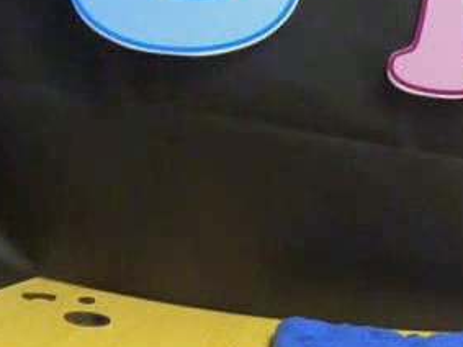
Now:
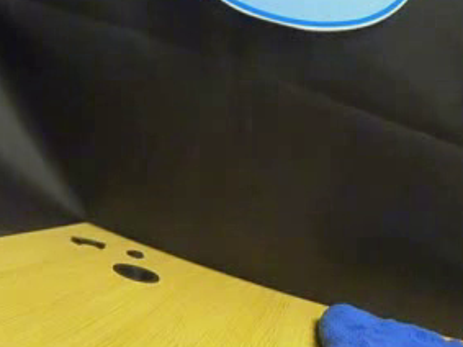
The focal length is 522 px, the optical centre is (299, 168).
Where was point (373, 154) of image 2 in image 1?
[292, 165]
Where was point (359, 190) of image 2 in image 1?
[286, 203]
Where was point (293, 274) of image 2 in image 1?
[242, 295]
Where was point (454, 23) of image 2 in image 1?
[346, 22]
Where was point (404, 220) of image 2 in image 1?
[338, 224]
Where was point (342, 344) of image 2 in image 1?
out of view
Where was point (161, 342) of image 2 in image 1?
out of view
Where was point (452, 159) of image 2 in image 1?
[371, 157]
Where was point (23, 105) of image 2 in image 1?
out of view
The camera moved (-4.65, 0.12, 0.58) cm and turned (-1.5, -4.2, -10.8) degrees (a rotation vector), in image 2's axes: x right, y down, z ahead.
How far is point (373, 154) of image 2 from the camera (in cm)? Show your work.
Match in image 1: (292, 165)
Lens distortion: small
Without the rotation = (292, 165) rotated by (1.5, 4.2, 10.8) degrees = (332, 154)
Shift in x = 332 - 373 = -41 px
Pixels from centre = 332 - 299 = 33 px
Depth = (focal length * move right - pixels from centre * move ahead) / shift = (522 * (-4.65) - 33 * 0.58) / (-41) = (-2427.3 - 19.14) / (-41) = -2446.44 / (-41) = 59.7 cm
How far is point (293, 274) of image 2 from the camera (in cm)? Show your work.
Match in image 1: (242, 295)
Lens distortion: too large to triangulate
Depth by eye ~ 62.9 cm
